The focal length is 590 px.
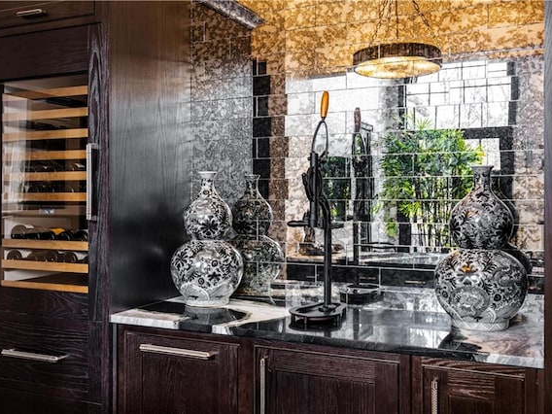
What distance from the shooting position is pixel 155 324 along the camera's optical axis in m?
2.05

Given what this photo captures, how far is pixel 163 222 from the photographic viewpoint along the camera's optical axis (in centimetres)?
248

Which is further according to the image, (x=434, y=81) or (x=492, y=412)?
(x=434, y=81)

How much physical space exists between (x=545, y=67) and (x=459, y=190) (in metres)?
0.67

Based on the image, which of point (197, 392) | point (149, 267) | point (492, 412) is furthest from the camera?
point (149, 267)

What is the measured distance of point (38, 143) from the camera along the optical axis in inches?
91.3

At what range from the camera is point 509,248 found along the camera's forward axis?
6.91ft

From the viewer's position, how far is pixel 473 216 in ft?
6.06

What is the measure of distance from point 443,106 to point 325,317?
91 cm

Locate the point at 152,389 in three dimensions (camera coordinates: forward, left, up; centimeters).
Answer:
(207, 43, -64)

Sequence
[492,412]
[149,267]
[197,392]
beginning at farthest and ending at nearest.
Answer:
[149,267] > [197,392] > [492,412]

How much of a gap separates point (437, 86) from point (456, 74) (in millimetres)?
76

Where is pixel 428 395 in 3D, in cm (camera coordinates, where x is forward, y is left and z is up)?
(169, -43, -53)

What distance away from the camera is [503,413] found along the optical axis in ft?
5.28

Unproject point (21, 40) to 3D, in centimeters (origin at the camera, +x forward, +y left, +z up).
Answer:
(228, 98, 64)

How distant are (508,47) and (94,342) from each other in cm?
183

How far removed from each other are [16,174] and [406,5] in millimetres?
1664

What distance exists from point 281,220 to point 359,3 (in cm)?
92

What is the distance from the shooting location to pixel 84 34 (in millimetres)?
2180

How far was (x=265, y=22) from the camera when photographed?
2.52m

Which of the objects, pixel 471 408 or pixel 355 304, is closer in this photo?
pixel 471 408

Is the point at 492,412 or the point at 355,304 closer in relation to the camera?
the point at 492,412

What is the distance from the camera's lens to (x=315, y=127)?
241cm
